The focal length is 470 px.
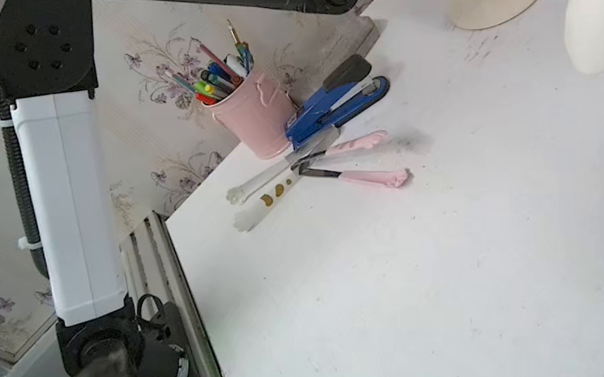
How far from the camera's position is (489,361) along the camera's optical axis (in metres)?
0.368

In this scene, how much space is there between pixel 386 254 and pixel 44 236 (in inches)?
11.90

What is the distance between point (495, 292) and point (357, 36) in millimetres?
418

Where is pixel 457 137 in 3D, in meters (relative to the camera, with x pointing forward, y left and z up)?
(0.500, -0.173, 0.054)

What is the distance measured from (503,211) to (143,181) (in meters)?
0.578

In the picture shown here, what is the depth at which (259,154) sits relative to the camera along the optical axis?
0.703 metres

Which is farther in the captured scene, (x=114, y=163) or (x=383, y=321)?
(x=114, y=163)

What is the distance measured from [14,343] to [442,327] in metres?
0.703

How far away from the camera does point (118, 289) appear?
0.472 m

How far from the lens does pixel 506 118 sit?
1.548ft

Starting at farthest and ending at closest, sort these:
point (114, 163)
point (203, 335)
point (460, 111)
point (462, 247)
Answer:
point (114, 163) → point (203, 335) → point (460, 111) → point (462, 247)

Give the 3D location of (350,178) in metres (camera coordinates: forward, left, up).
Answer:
(0.568, -0.061, 0.014)

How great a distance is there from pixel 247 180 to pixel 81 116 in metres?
0.323

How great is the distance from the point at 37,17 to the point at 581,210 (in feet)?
1.449

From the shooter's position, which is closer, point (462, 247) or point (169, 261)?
point (462, 247)

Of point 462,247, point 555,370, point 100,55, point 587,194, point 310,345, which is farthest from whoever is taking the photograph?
point 100,55

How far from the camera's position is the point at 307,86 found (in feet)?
2.247

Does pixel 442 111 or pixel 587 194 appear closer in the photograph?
pixel 587 194

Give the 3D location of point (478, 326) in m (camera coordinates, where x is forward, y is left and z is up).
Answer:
(0.386, -0.145, -0.101)

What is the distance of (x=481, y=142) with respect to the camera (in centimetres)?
47.8

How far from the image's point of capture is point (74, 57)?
367mm

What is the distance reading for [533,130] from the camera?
44.4cm

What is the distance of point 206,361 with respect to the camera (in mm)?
559
